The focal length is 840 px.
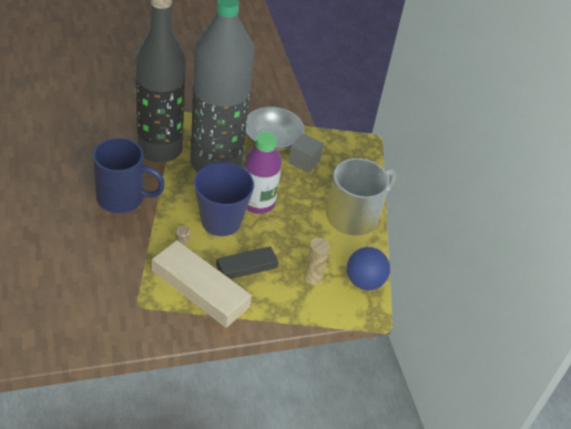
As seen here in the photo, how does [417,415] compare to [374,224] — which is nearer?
[374,224]

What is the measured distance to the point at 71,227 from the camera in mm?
1282

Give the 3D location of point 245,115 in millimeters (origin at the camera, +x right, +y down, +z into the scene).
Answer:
(-63, -155, 1322)

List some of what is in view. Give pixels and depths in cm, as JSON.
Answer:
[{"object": "bowl", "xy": [276, 124], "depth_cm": 148.5}, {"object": "mug", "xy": [123, 183], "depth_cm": 126.7}, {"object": "bottle", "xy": [264, 173], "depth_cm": 127.8}, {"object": "block", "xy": [305, 152], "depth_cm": 139.5}]

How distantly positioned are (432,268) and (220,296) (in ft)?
2.791

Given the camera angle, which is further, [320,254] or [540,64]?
[540,64]

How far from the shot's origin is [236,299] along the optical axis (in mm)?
1187

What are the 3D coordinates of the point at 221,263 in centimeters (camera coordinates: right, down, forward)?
(-9.5, 7.2, 124.5)

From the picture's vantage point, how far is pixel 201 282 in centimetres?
120.2

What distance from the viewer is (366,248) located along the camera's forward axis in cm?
123.7

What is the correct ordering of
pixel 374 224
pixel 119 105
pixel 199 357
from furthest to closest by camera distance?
1. pixel 119 105
2. pixel 374 224
3. pixel 199 357

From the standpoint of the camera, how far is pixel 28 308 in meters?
1.174

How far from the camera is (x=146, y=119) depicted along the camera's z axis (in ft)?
4.377

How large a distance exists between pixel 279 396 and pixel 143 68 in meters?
1.080

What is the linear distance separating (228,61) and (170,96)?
13.4 cm

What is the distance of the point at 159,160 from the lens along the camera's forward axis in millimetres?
1394

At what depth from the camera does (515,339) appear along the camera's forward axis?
1588 mm

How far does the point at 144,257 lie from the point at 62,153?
10.26 inches
